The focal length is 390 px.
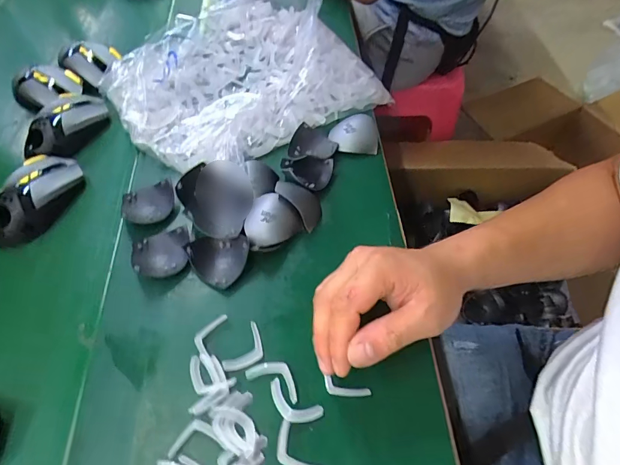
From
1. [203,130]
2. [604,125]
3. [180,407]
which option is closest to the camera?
[180,407]

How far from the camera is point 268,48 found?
0.56 m

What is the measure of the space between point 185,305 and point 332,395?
0.516 ft

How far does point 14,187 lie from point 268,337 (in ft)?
1.03

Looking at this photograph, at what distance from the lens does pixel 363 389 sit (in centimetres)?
32.9

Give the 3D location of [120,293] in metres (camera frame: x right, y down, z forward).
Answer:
(-0.184, 0.060, 0.368)

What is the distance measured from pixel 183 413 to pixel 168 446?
2.5cm

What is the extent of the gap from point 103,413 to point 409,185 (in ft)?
2.38

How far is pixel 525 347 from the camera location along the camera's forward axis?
48.3 cm

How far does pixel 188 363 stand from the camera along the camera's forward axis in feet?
1.11

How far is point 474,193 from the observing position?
903 mm

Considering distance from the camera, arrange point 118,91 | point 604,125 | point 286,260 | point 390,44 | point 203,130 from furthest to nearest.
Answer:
point 604,125 > point 390,44 > point 118,91 > point 203,130 > point 286,260

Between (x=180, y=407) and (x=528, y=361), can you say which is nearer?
(x=180, y=407)

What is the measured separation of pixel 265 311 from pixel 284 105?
0.863 ft

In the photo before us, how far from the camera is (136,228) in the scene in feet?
1.28

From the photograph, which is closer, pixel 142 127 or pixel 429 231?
pixel 142 127

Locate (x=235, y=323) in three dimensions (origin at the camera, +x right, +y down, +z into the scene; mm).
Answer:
(-69, 83, 355)

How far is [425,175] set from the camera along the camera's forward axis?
0.86 m

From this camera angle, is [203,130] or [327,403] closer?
[327,403]

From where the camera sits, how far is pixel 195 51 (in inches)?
21.39

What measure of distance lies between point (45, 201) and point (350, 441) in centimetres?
39.1

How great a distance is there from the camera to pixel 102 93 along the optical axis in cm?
51.5

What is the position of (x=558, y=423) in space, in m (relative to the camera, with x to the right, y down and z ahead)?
(0.212, 0.164, 0.353)
